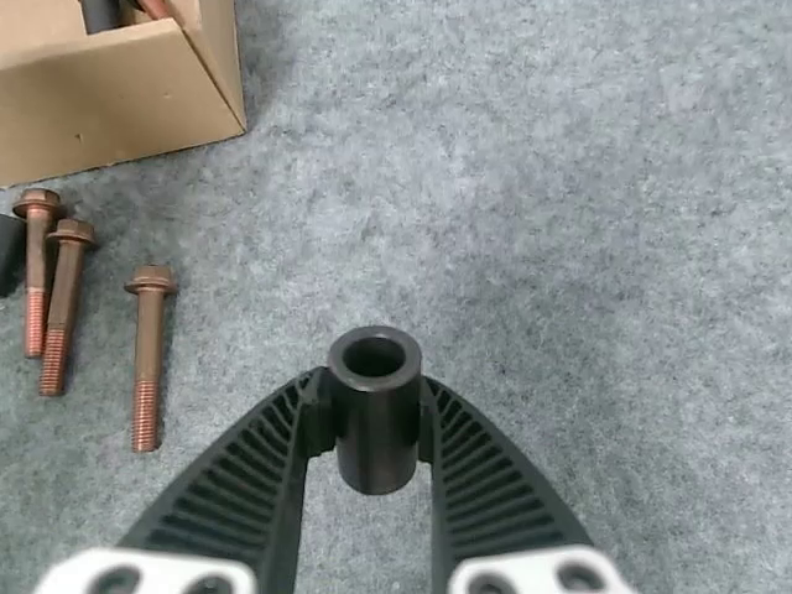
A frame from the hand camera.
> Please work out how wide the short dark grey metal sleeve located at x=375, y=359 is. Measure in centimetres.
Around 1.8 centimeters, I'd say.
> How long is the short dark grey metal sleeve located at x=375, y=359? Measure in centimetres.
Around 3.9 centimeters, longest side.
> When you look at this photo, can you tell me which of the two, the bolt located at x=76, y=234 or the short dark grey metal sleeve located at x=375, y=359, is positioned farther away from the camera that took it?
My answer is the bolt.
